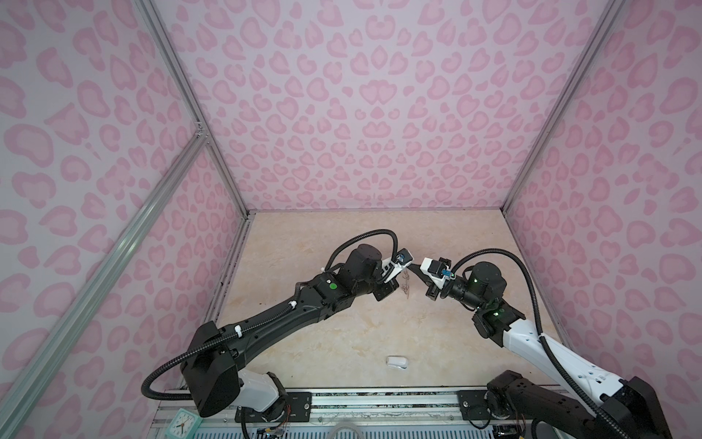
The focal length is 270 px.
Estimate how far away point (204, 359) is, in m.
0.452
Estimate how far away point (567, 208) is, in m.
0.912
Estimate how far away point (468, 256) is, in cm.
56.7
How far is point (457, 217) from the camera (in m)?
1.210
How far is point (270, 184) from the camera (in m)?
1.150
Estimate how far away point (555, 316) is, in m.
0.959
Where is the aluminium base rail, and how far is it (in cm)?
(473, 403), 75.0 cm
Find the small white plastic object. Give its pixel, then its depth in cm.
(394, 361), 81.0 cm
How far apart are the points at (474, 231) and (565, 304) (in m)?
0.399
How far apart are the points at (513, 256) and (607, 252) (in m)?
0.447
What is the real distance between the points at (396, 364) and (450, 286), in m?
0.312
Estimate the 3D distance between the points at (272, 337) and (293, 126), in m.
0.746
